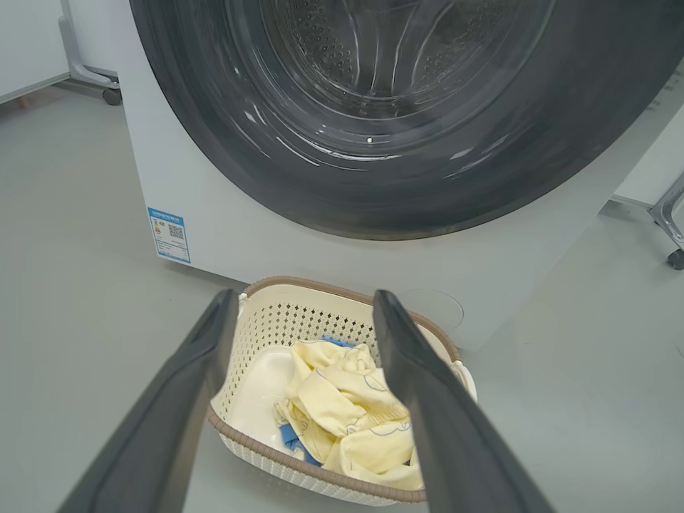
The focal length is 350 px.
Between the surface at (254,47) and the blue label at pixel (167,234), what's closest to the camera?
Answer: The surface at (254,47).
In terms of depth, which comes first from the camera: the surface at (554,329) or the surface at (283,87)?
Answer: The surface at (283,87).
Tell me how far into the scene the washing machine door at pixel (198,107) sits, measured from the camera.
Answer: 370 mm.
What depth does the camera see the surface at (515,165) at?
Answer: 343 mm.
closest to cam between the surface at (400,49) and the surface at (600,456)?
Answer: The surface at (400,49).
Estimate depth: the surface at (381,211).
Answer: 402 mm.
